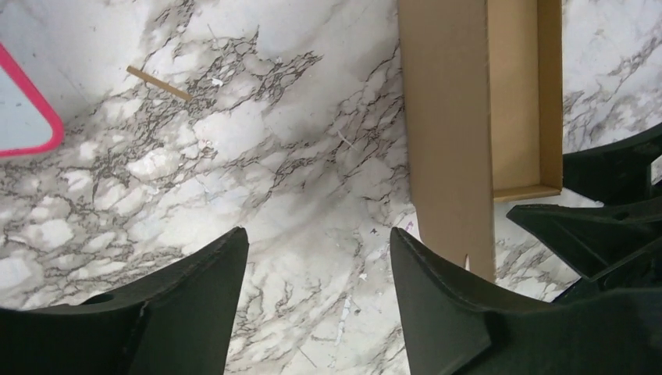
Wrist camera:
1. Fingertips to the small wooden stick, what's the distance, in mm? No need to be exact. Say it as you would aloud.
two hundred thirteen millimetres
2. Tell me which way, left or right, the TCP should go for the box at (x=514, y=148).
right
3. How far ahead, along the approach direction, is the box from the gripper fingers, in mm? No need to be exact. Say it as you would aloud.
one hundred sixty-seven millimetres
